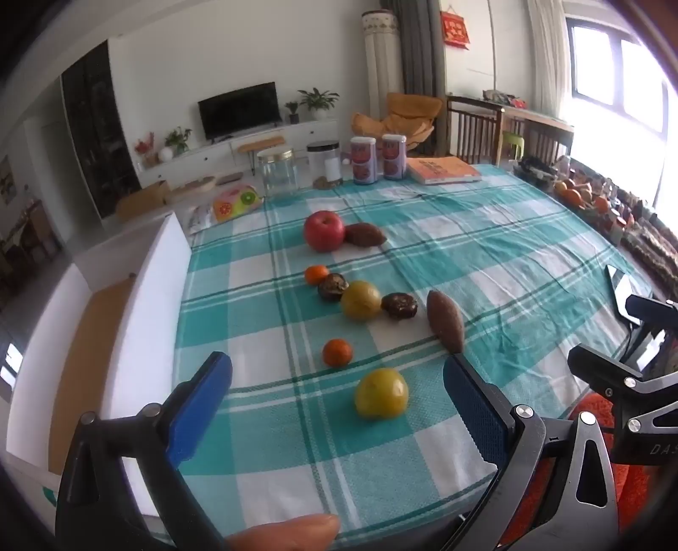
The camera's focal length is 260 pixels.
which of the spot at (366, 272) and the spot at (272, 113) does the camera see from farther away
The spot at (272, 113).
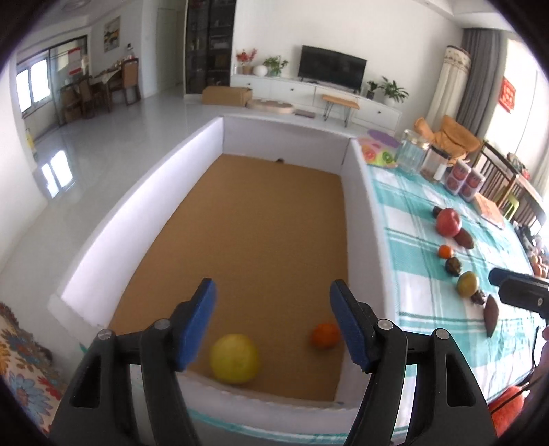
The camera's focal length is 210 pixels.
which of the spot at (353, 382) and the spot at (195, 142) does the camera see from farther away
The spot at (195, 142).
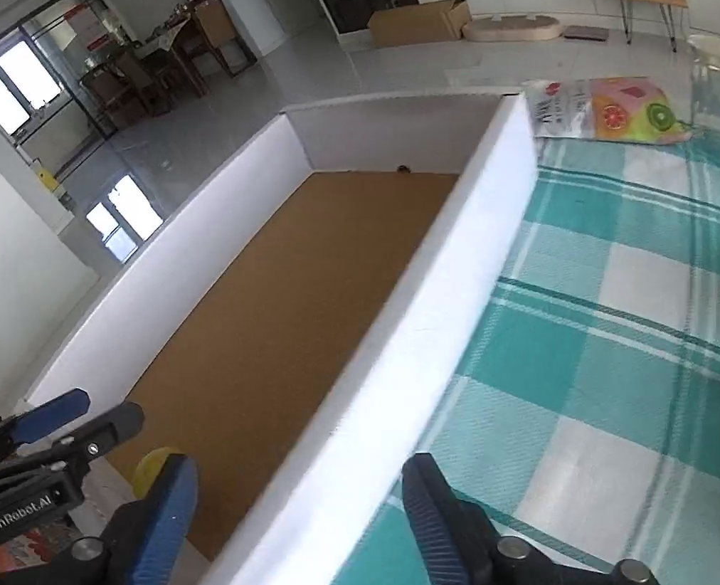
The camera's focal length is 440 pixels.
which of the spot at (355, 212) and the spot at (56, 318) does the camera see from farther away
The spot at (56, 318).
